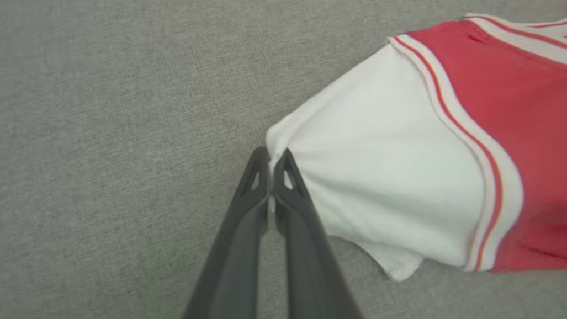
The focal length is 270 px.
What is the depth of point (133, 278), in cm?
14.1
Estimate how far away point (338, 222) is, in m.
0.139
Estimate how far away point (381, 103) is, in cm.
16.1
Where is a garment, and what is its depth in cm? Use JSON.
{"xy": [419, 141], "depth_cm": 15.3}
